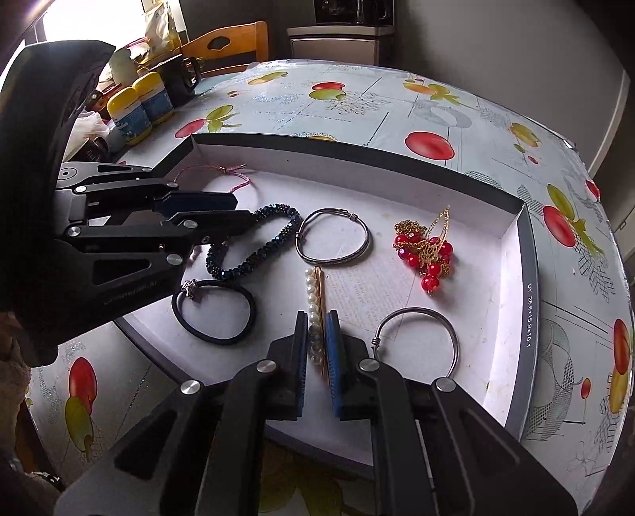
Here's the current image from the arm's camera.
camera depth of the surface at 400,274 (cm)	14.1
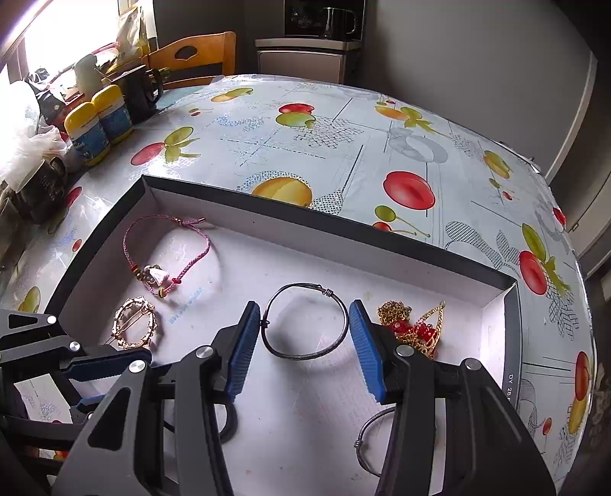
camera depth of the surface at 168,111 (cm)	34.3
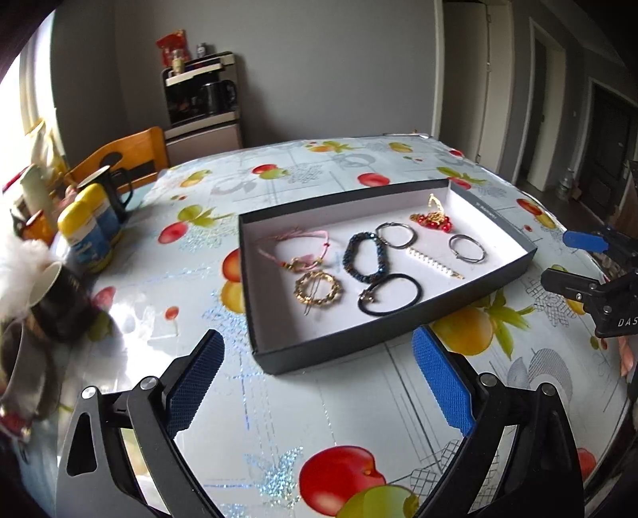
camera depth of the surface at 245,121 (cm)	117.3
